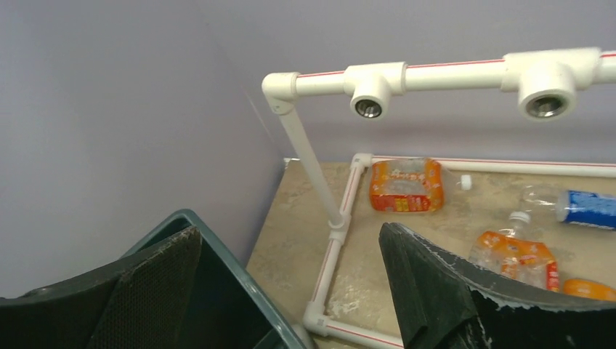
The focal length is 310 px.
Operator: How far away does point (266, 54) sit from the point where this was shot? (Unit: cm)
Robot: around 60.7cm
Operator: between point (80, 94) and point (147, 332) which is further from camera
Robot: point (80, 94)
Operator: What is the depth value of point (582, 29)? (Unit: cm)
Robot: around 41.4cm
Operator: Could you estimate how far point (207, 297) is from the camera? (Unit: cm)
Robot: around 45.1cm
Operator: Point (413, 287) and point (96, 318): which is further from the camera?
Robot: point (413, 287)
